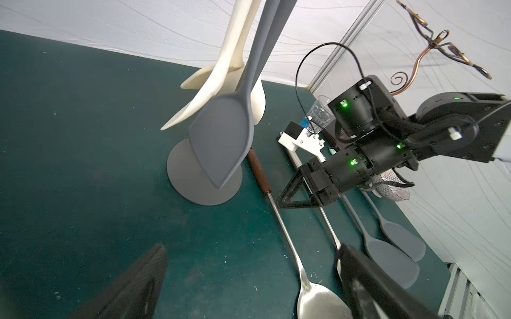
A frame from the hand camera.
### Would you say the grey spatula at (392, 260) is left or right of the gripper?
Right

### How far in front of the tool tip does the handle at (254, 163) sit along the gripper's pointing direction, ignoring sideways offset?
25.8 cm

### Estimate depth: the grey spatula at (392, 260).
36.7 cm

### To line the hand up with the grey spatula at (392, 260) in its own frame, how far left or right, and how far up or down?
Right 28.8 cm / down 26.1 cm

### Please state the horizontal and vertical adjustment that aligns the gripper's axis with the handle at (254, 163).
Right 0.4 cm / down 9.4 cm

